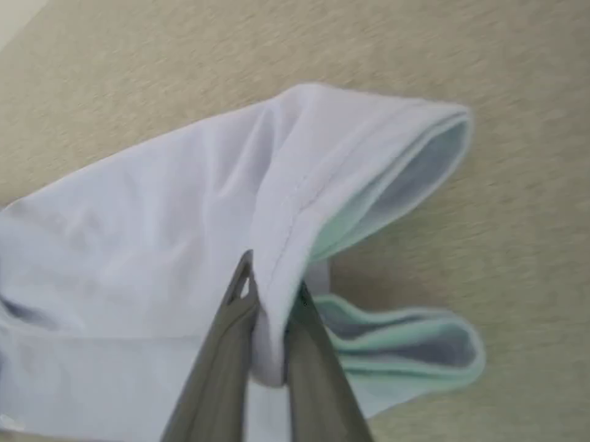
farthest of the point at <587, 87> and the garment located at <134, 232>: The garment located at <134, 232>
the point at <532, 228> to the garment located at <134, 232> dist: 200 mm
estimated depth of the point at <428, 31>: 141 mm
